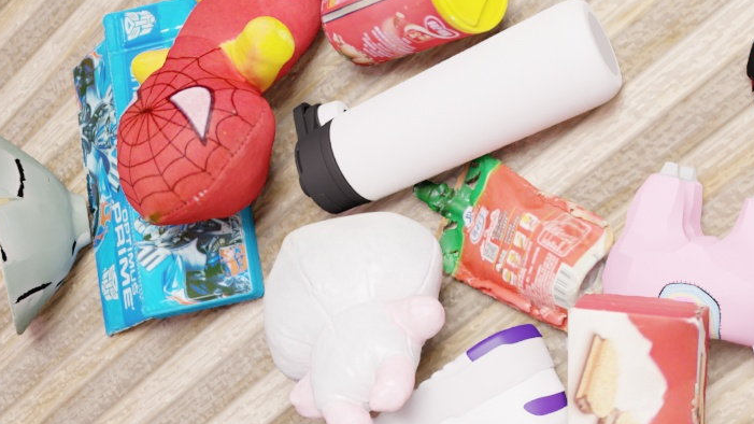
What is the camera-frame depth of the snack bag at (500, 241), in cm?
65.5
